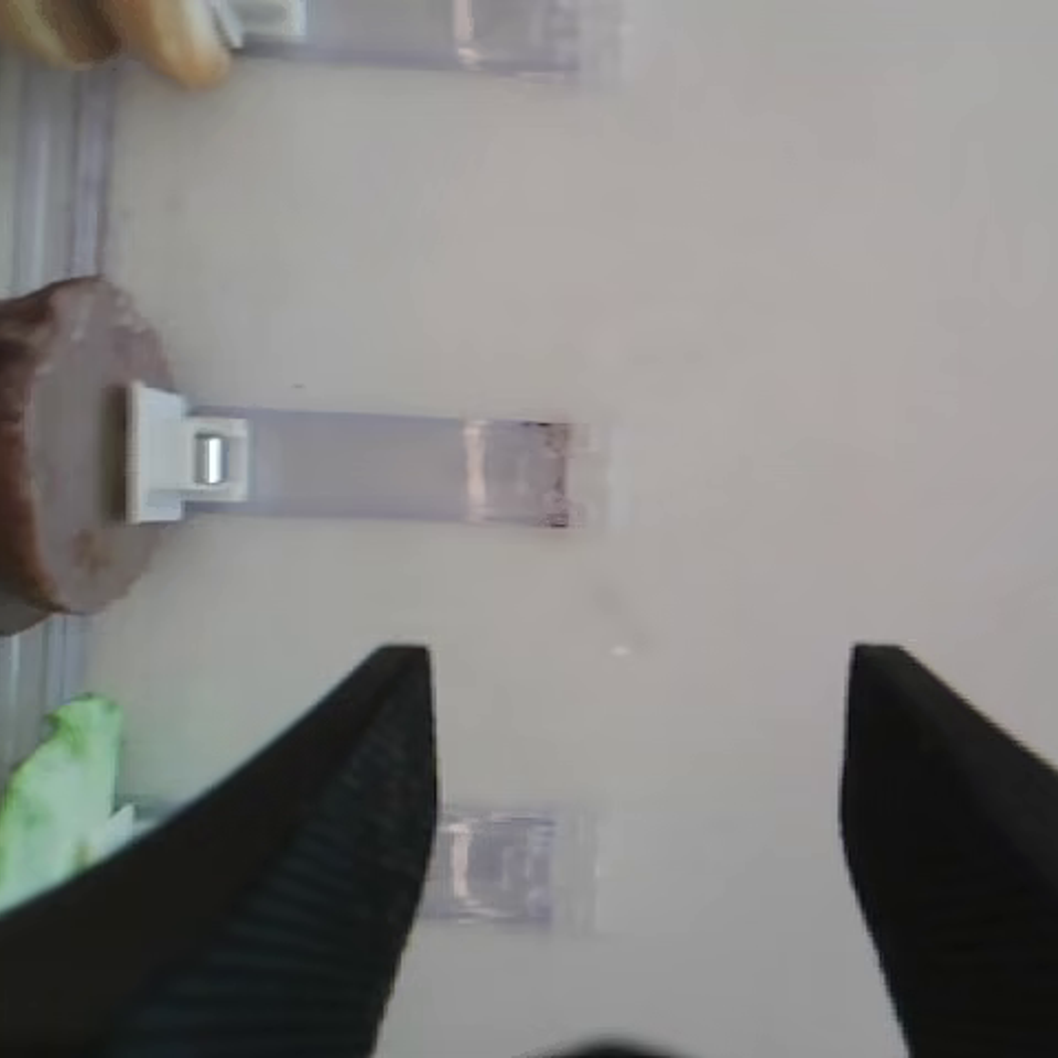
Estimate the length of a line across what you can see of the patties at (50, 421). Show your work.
Real size ≈ 8.2 cm
Opposite edges: (50, 285), (50, 616)
Size in the image = 616 − 285 = 331 px
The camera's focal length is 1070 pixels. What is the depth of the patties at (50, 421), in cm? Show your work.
Depth = focal length × real size / size in the image = 1070 × 8.2 / 331 = 26.5 cm
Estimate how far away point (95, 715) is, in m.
0.296
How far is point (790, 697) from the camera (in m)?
0.350
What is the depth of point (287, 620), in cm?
34.2
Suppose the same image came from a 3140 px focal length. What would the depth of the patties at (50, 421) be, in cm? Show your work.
Depth = focal length × real size / size in the image = 3140 × 8.2 / 331 = 77.8 cm
